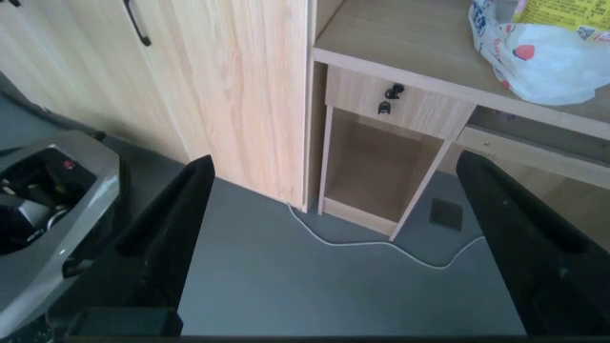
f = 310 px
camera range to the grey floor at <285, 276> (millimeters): 1023
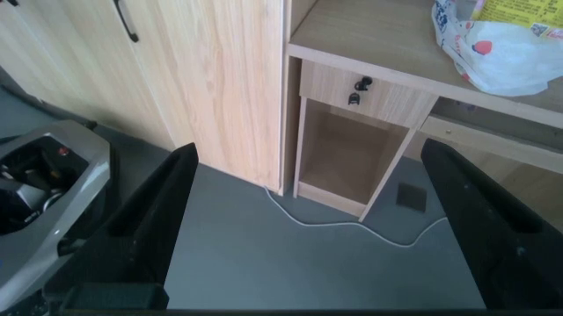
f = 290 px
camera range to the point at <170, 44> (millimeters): 711
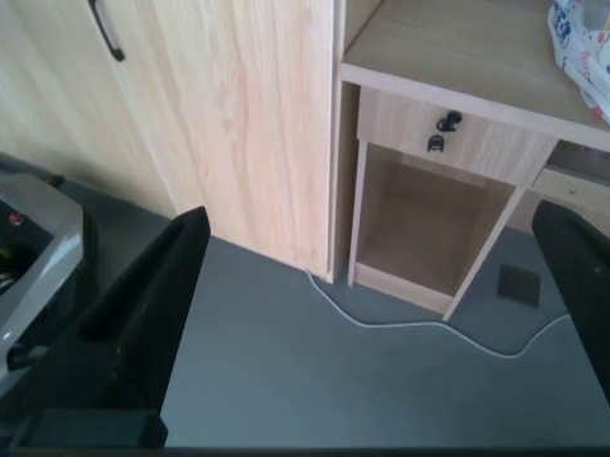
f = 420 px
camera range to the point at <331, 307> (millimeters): 1107
